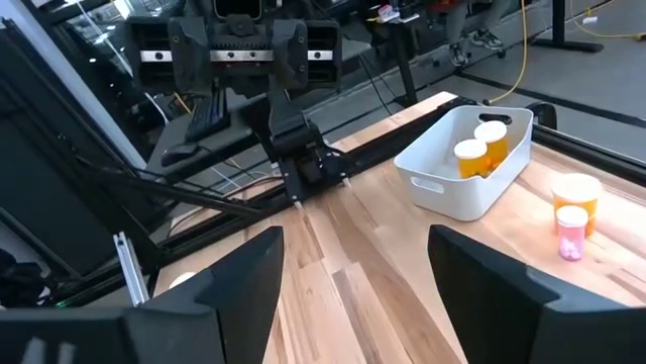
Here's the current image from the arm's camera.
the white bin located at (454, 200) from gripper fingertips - 14.8 inches
